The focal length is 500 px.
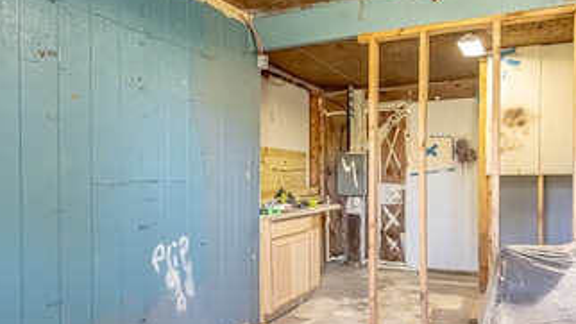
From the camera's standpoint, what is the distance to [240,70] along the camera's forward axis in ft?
12.1

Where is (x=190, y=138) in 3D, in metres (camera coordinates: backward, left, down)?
(-3.08, 0.62, -0.14)

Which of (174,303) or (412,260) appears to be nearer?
(174,303)

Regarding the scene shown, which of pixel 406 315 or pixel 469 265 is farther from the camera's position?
pixel 469 265

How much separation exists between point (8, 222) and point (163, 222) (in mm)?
1013

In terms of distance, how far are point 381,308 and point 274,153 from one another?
1897mm

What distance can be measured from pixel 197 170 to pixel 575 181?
221cm

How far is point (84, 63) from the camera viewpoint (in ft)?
7.46

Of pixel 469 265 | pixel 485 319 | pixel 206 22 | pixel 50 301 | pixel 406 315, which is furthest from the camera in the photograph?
pixel 469 265

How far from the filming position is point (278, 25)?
383 centimetres

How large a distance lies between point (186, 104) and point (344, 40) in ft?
4.30

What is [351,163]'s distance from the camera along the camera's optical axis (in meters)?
6.61

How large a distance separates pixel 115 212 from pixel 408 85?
15.9 ft

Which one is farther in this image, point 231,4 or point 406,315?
point 406,315

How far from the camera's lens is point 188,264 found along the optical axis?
3021 millimetres

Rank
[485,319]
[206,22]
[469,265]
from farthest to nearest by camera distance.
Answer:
[469,265] → [206,22] → [485,319]

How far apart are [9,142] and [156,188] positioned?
0.96m

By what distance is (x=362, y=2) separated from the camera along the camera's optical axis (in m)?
3.56

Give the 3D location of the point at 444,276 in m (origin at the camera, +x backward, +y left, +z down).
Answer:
(-6.15, -1.81, 1.36)

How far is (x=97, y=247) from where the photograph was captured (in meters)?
2.33

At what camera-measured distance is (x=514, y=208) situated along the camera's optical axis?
552cm

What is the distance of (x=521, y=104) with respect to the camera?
450cm

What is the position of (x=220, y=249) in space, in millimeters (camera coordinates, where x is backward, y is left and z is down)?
(-3379, 470, 602)
